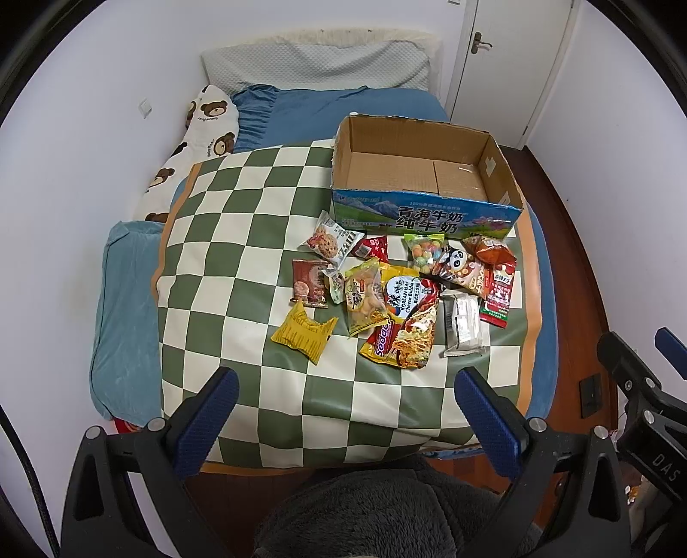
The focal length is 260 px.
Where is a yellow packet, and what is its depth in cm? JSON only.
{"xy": [303, 333], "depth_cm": 41.0}
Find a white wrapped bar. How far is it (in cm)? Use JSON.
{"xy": [462, 320], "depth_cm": 40.8}
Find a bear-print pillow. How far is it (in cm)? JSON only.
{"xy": [202, 137], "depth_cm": 102.1}
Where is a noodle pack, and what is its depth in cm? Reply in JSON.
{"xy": [406, 320], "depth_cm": 41.5}
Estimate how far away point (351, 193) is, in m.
0.373
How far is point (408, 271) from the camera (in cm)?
44.4
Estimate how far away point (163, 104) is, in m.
0.833
